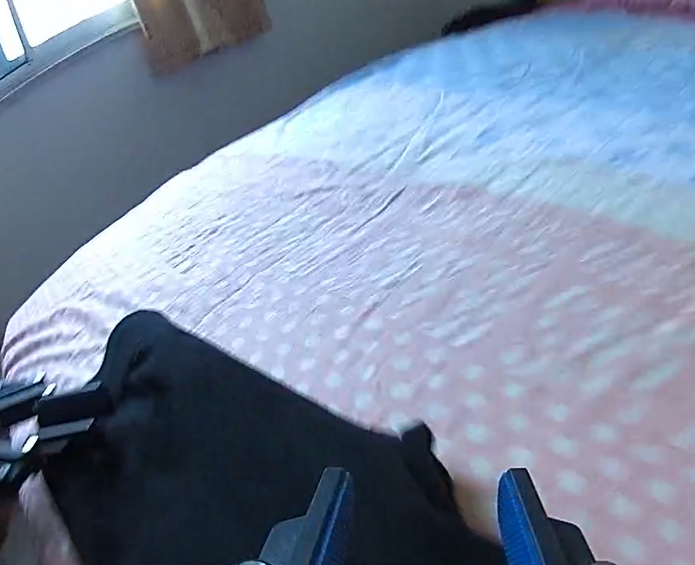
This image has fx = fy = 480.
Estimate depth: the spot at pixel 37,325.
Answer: 48.3 centimeters
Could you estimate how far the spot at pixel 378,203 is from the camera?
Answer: 41.3 centimeters
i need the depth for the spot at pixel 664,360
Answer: 20.2 centimeters
